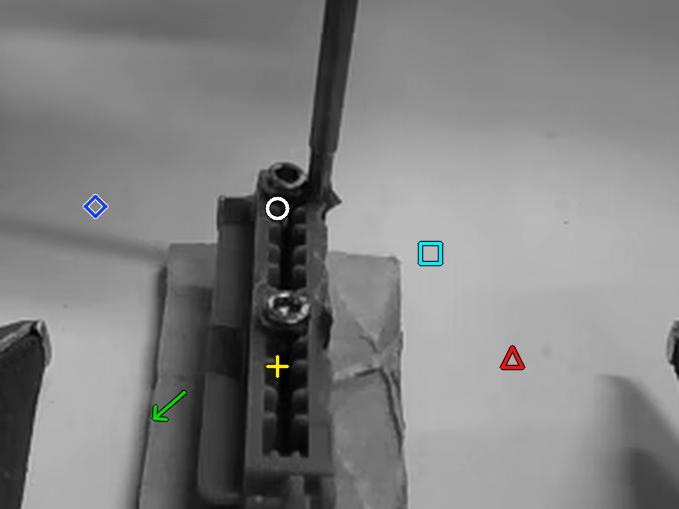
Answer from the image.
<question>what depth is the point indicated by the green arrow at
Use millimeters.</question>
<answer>Approx. 101 millimeters.</answer>
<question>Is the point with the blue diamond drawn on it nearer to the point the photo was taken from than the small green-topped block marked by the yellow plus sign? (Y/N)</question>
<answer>N.</answer>
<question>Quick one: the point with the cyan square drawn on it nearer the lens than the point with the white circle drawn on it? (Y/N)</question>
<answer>N.</answer>
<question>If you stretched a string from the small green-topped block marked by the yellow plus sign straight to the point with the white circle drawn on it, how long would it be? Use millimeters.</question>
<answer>Approx. 21 millimeters.</answer>
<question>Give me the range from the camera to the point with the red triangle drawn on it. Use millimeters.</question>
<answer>Approx. 116 millimeters.</answer>
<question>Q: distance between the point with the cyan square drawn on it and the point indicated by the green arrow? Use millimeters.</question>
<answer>Approx. 47 millimeters.</answer>
